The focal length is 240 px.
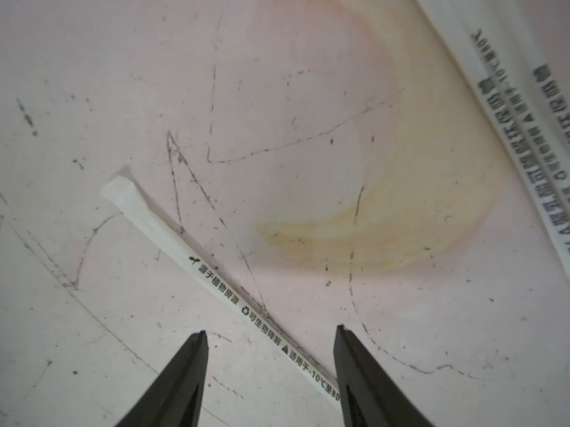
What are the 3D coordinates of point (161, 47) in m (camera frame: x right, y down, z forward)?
(-0.063, -0.078, 0.115)

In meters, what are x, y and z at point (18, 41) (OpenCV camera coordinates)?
(-0.139, -0.084, 0.114)

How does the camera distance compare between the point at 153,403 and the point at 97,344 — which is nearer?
the point at 153,403

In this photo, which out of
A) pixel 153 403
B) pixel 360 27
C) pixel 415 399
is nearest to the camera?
pixel 153 403

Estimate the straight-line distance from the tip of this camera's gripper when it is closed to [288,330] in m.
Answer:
0.042

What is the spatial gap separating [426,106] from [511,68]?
4.0 cm

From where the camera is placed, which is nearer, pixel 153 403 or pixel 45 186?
pixel 153 403

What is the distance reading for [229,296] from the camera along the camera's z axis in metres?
0.133

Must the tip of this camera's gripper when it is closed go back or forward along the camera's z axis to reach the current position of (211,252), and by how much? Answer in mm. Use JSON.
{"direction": "forward", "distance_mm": 33}

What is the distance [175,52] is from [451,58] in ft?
0.437

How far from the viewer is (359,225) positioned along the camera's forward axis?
128 mm

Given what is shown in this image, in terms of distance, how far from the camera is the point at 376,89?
119 mm

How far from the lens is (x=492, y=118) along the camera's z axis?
0.121 meters

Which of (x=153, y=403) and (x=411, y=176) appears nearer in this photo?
(x=153, y=403)

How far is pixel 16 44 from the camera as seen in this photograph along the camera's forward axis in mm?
114

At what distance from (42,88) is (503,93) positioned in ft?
0.758

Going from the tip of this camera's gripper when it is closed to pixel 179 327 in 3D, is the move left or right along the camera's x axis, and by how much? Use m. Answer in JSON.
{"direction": "left", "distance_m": 0.055}

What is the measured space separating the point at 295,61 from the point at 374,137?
0.172 ft

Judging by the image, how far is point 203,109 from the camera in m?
0.119

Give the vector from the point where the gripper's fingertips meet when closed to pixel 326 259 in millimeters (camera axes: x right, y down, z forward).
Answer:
(28, -27, 35)

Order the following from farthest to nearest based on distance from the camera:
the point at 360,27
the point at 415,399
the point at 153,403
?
the point at 415,399
the point at 360,27
the point at 153,403

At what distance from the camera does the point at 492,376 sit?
0.454 ft

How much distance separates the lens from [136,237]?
127mm

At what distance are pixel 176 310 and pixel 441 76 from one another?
0.177m

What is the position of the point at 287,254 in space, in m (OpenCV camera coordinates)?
(0.001, 0.020, 0.130)

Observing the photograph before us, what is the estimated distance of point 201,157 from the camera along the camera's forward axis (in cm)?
12.2

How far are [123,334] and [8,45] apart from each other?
0.519ft
